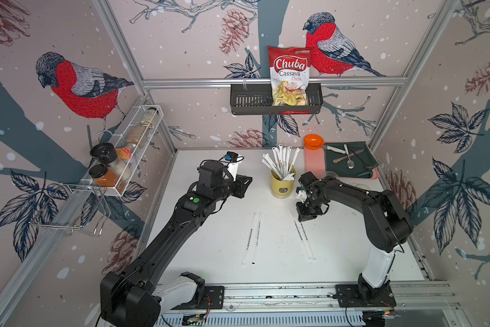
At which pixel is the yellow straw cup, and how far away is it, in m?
(280, 189), 0.938 m
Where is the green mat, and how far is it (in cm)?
(358, 161), 115.4 cm
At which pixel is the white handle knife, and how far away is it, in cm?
(328, 147), 121.2 cm
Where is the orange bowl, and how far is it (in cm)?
(311, 141), 119.4 cm
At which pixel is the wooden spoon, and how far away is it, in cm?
(335, 161), 115.0 cm
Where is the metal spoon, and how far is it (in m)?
(350, 164), 1.146 m
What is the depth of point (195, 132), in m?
1.20
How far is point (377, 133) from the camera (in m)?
1.16
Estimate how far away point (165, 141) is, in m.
1.20
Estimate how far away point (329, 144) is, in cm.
122.6
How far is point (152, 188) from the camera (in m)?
1.11
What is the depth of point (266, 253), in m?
0.85
